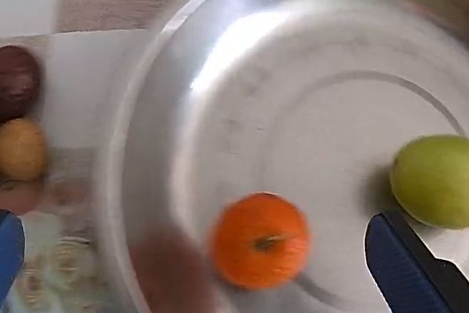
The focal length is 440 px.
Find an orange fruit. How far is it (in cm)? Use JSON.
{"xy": [258, 248], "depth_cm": 14.5}
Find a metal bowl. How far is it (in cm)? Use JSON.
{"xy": [298, 67], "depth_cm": 20.5}
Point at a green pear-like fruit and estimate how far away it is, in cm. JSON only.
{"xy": [445, 180], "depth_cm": 15.0}
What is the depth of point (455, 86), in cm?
19.8
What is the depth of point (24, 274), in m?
0.166
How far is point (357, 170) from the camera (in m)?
0.184
